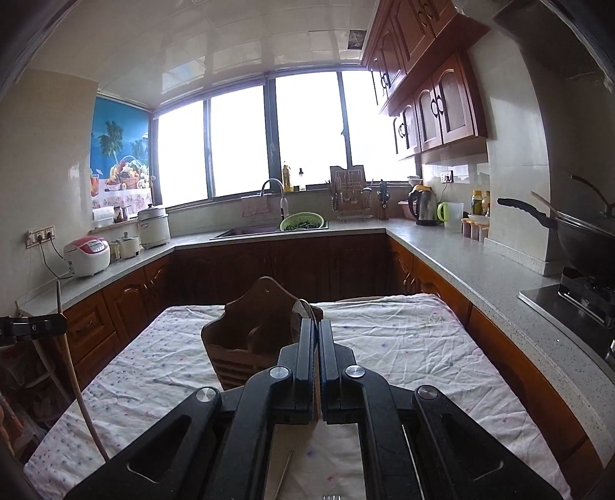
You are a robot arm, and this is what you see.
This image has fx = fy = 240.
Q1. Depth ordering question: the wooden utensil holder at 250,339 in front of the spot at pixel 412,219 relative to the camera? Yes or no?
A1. yes

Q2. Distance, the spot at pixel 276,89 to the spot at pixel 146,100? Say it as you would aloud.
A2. one hundred thirty-nine centimetres

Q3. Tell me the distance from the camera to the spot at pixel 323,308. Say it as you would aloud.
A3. fifty-eight centimetres

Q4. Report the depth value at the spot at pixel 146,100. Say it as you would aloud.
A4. one hundred fifty-two centimetres

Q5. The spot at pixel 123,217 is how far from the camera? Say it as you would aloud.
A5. one hundred forty-seven centimetres

